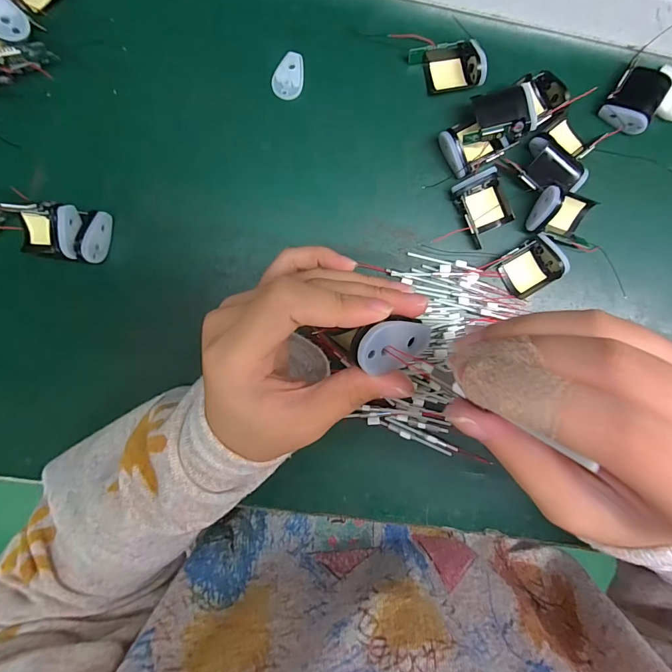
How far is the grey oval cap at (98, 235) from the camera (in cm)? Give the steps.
Opposite edges: (101, 211), (91, 264)
Physical size ≈ 3.8 cm
Size in the image = √((101 - 91)² + (264 - 211)²) = 54 px
Focal length ≈ 380 px
Depth = focal length · physical size / size in the image = 380 · 3.8 / 54 = 26.7 cm
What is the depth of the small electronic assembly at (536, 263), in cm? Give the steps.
Opposite edges: (503, 283), (560, 249)
Physical size ≈ 5.1 cm
Size in the image = √((560 - 503)² + (283 - 249)²) = 66 px
Depth = focal length · physical size / size in the image = 380 · 5.1 / 66 = 29.4 cm
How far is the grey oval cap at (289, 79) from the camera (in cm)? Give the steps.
Opposite edges: (289, 51), (289, 101)
Physical size ≈ 3.8 cm
Size in the image = 101 - 51 = 50 px
Depth = focal length · physical size / size in the image = 380 · 3.8 / 50 = 28.9 cm
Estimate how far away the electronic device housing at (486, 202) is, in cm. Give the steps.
Opposite edges: (452, 186), (481, 248)
Physical size ≈ 5.2 cm
Size in the image = √((481 - 452)² + (248 - 186)²) = 68 px
Depth = focal length · physical size / size in the image = 380 · 5.2 / 68 = 29.1 cm
